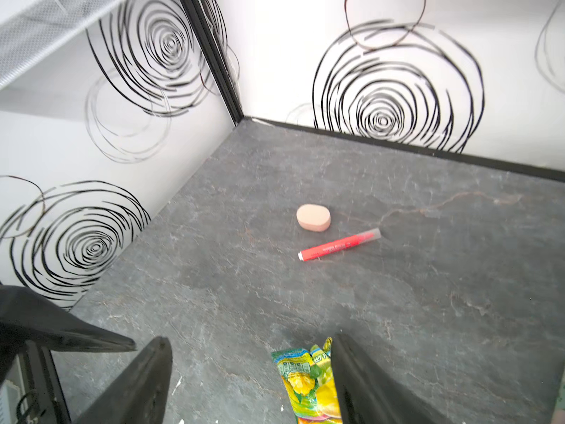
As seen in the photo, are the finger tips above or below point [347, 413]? above
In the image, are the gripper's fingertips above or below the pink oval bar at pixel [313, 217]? below
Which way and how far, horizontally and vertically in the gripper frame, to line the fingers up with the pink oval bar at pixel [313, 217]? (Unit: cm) 10.7 right, then 10.9 down
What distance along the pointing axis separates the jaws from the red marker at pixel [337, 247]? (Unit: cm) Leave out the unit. 26.2
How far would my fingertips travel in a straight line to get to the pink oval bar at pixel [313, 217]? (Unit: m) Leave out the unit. 0.345
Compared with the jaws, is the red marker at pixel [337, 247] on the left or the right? right
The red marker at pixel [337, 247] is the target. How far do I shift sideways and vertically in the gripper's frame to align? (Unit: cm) 14.0 right, then 13.6 down
